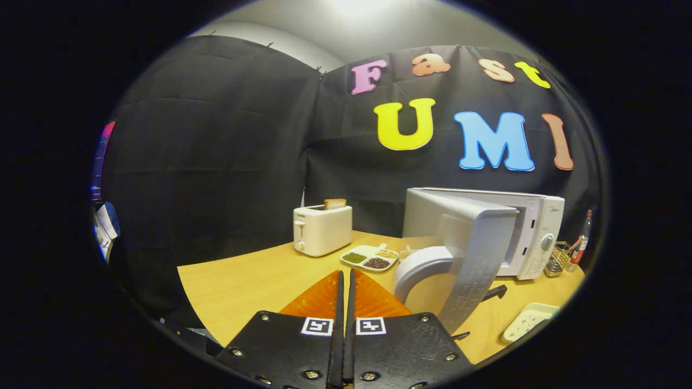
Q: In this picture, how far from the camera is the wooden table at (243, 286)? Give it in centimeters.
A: Depth: 31.1 cm.
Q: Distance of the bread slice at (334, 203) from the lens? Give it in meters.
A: It's roughly 0.588 m from the lens.
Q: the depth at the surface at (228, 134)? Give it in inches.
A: About 25.2 in from the camera.
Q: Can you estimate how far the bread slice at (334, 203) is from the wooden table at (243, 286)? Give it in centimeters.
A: Approximately 40.3 cm.
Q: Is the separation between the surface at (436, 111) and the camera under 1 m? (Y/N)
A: Y
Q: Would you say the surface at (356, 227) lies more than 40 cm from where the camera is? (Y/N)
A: Y
